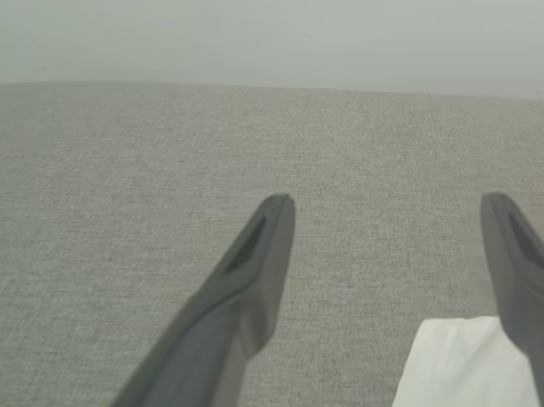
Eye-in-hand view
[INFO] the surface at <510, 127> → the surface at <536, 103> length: 7.6 centimetres
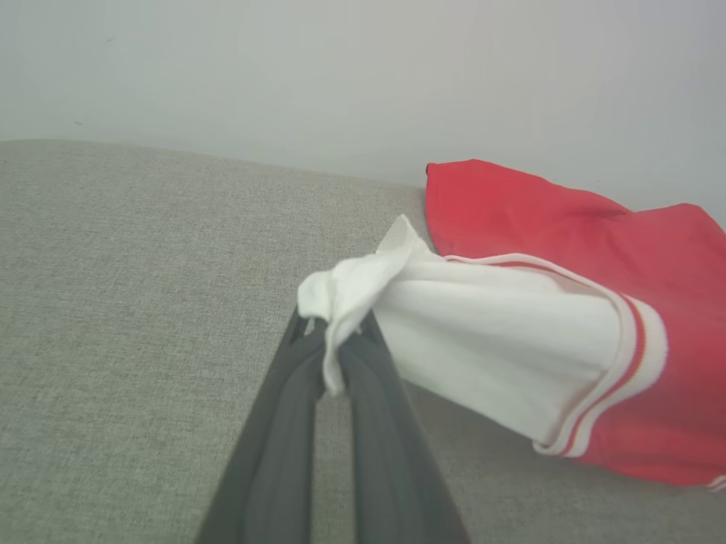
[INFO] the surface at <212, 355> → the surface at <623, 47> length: 57.0 centimetres
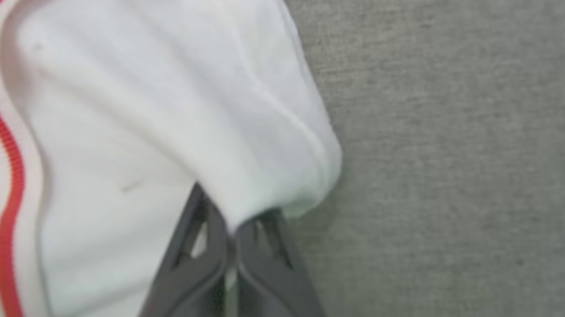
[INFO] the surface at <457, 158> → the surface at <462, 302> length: 3.7 centimetres
